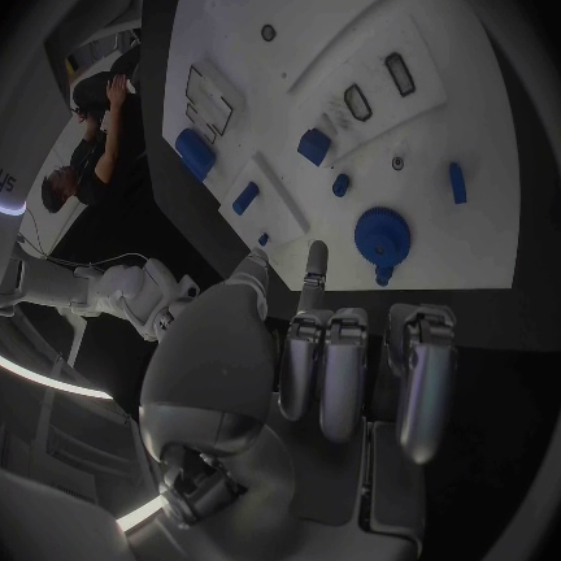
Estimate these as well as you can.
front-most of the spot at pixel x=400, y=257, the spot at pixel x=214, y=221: spot at pixel x=400, y=257
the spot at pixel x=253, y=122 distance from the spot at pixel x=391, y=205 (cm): 16.2
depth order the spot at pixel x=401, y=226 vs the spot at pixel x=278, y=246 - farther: spot at pixel x=278, y=246
